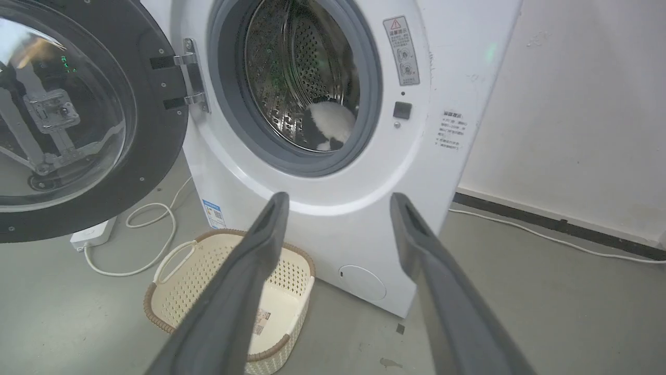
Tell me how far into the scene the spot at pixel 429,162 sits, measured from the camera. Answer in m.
Close to 0.353 metres.
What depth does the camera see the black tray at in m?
I can't find the black tray in this picture.
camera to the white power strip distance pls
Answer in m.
0.750 metres, roughly.
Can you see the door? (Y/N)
Y.
